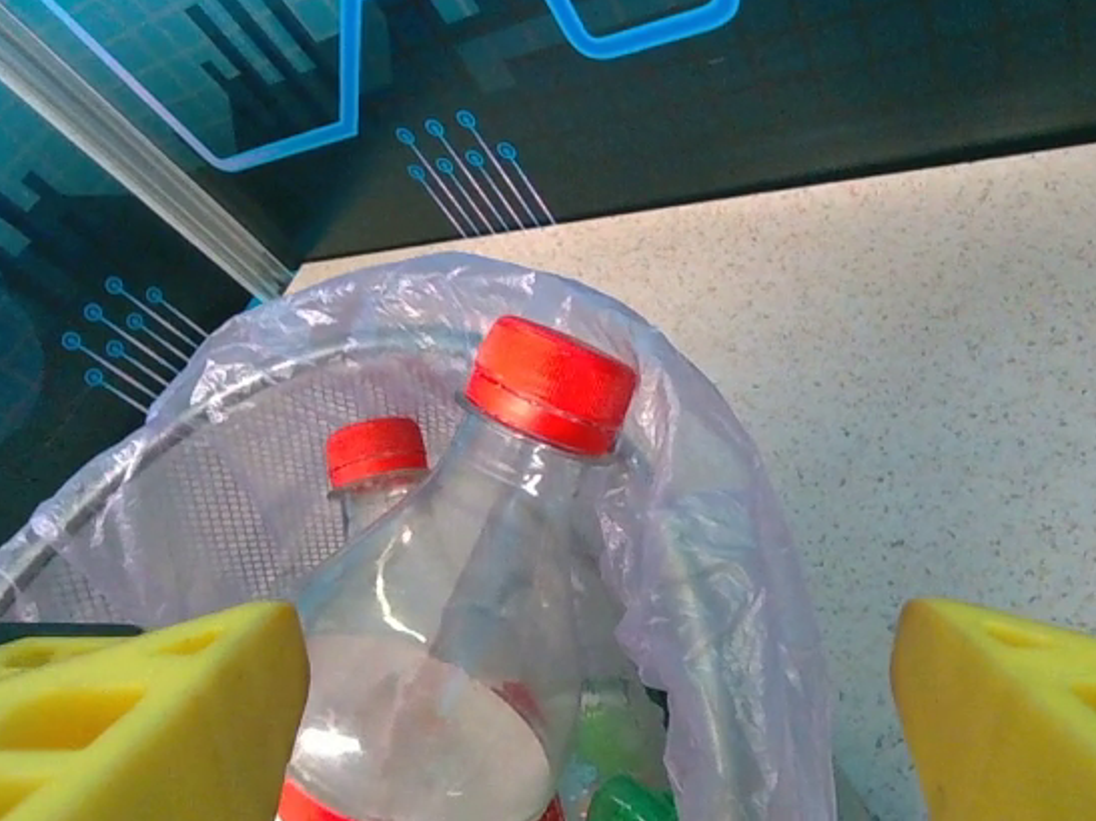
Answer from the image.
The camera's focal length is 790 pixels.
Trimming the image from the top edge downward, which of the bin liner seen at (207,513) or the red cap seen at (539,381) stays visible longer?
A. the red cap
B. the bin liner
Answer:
B
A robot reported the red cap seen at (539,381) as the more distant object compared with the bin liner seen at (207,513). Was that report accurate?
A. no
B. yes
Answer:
A
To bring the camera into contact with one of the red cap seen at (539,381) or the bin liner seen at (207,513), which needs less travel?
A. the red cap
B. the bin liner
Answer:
A
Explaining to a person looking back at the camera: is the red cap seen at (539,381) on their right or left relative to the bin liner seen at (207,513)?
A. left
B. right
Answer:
A
